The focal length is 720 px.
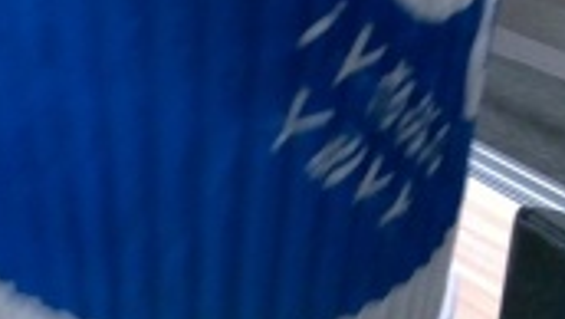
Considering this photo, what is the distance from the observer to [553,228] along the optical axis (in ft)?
0.290

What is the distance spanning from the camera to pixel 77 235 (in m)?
0.061

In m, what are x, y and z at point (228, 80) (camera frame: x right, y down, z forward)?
(-0.005, -0.007, 0.060)

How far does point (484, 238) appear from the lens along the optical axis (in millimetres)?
515

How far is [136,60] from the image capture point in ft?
0.192

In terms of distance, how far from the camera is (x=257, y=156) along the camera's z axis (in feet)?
0.211

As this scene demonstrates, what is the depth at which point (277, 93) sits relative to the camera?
2.43 inches

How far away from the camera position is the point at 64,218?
0.203ft

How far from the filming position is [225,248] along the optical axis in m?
0.068

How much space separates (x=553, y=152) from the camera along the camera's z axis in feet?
5.114

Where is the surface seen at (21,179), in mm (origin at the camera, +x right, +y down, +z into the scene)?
(-25, 2, 65)

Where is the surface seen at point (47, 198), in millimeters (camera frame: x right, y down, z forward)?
(-21, 4, 63)

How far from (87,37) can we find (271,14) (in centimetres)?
1.5
